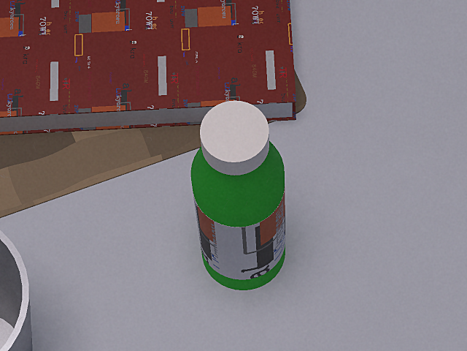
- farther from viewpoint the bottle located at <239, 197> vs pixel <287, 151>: Pixel <287, 151>.
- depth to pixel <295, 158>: 31.6 inches.
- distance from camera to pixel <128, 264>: 30.7 inches.
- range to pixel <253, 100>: 31.2 inches.
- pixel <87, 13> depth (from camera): 32.2 inches.
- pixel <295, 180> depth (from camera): 31.3 inches.
